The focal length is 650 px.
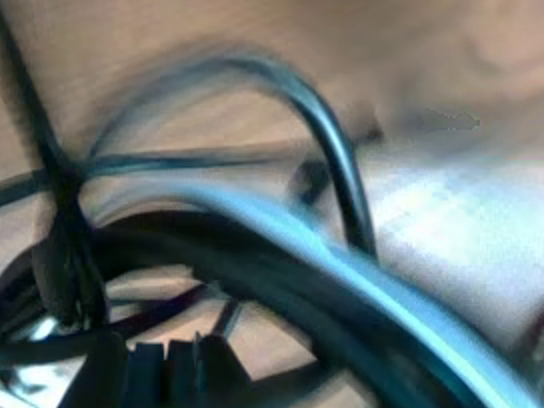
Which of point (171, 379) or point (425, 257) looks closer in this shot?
point (171, 379)

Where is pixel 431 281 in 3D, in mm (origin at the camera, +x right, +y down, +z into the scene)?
(87, 42, 392)

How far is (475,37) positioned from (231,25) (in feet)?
0.636

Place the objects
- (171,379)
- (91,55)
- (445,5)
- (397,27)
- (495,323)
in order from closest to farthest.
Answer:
(171,379)
(91,55)
(397,27)
(445,5)
(495,323)

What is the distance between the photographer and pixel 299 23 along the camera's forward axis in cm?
30.6

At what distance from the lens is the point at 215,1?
0.270m

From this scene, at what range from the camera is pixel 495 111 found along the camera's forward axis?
43.1 centimetres

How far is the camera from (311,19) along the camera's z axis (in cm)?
31.1

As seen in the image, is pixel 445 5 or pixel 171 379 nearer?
pixel 171 379

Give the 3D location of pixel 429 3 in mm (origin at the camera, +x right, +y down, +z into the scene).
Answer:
(87, -114, 376)

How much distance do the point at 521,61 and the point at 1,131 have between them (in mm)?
358

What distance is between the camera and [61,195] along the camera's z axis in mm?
221

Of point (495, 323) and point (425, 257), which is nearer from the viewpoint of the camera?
point (425, 257)

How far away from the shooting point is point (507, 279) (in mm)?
452

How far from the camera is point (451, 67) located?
39.5 centimetres

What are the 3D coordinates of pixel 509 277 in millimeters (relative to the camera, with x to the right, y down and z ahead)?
(149, 45, 452)

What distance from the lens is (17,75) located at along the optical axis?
0.695 ft

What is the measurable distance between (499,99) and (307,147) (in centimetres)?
17.8

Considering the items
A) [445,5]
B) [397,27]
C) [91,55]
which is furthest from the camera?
[445,5]

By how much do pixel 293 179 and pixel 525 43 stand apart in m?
0.232

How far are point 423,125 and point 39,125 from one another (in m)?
0.230

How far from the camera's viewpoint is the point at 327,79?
322mm

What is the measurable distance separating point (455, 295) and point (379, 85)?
0.140m
